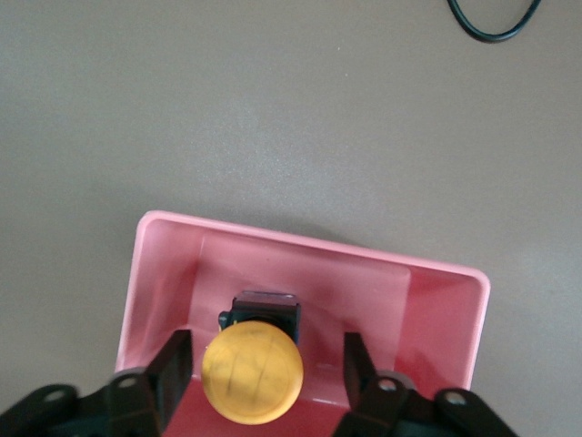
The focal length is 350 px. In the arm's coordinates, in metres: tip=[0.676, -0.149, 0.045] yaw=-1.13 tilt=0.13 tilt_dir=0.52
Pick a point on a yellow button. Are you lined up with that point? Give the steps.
Yellow button: pixel (253, 373)
Where the gripper would land: (270, 348)
Gap right in the image: about -0.004 m
Gap up in the image: about 0.003 m
Image right, in the arm's axes = (cos(yaw), sin(yaw)) = (cos(-1.13), sin(-1.13)) = (0.427, -0.904)
Image up, in the arm's axes = (-sin(yaw), cos(yaw)) = (0.904, 0.427)
Move = gap right * image right + gap up * image up = -0.004 * (0.427, -0.904) + 0.003 * (0.904, 0.427) = (0.001, 0.005) m
Goal = tip + move = (0.676, -0.149) + (0.001, 0.005) = (0.677, -0.144) m
Distance to move = sqrt(0.001^2 + 0.005^2) = 0.005 m
Lined up (within 0.02 m)? 0.005 < 0.02, so yes
